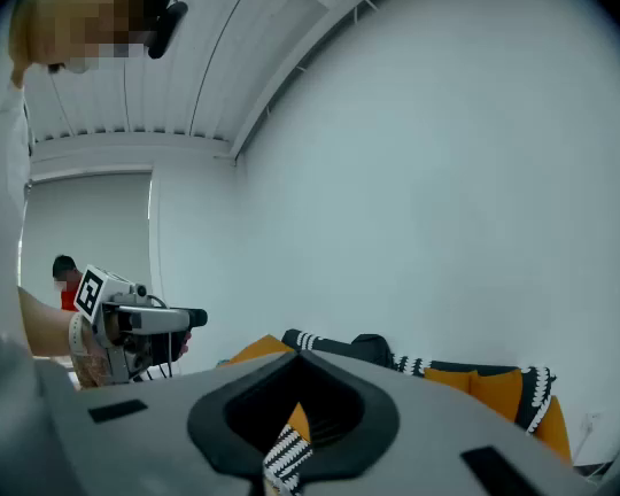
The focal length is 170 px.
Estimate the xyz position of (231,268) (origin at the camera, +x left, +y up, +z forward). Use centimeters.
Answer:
(81.2, -20.3, 168.3)

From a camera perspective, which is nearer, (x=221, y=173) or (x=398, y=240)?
(x=398, y=240)

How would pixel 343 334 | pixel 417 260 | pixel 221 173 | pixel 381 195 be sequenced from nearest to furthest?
pixel 417 260 → pixel 381 195 → pixel 343 334 → pixel 221 173

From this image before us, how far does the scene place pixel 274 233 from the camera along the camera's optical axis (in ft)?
4.601

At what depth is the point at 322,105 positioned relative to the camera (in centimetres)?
101.8

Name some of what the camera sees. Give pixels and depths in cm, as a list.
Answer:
- backpack (370, 349): 71.7 cm

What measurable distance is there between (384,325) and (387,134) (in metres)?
0.902

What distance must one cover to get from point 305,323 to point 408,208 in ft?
3.095

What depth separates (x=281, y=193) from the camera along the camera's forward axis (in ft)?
4.384

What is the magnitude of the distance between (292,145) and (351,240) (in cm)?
92.0

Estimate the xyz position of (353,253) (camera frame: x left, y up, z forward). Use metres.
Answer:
(-0.222, -0.026, 0.883)

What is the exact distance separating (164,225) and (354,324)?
1794mm

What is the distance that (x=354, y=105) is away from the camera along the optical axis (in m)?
0.836

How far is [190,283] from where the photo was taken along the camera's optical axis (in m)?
1.410

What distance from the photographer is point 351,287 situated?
2.901 ft

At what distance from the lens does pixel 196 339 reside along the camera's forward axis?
1.333m

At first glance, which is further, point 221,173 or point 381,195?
point 221,173

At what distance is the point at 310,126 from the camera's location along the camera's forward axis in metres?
1.102
